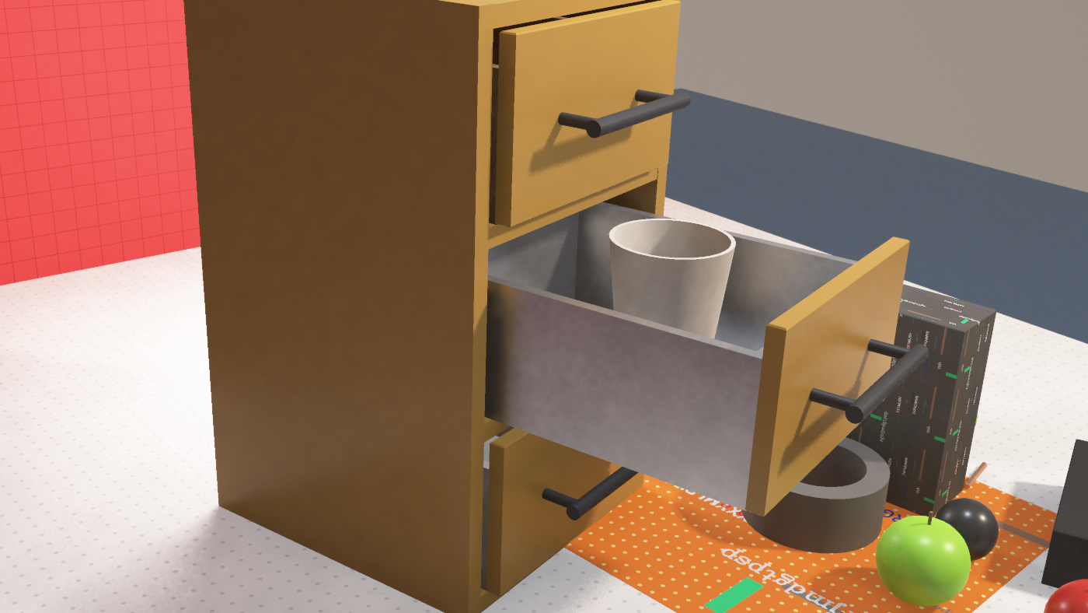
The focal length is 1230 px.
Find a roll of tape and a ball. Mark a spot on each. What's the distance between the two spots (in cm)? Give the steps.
Roll of tape: at (831, 507), depth ≈ 93.0 cm
Ball: at (971, 524), depth ≈ 91.8 cm
Gap across the image ≈ 10.2 cm
Depth gap = 93.0 - 91.8 = 1.2 cm
Distance = sqrt(gap across the image^2 + depth gap^2) = sqrt(10.2^2 + 1.2^2) = 10.3 cm
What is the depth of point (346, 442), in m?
0.865
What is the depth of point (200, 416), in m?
1.116
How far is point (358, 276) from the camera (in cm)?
81.0
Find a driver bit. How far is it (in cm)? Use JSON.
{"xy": [975, 475], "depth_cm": 105.8}
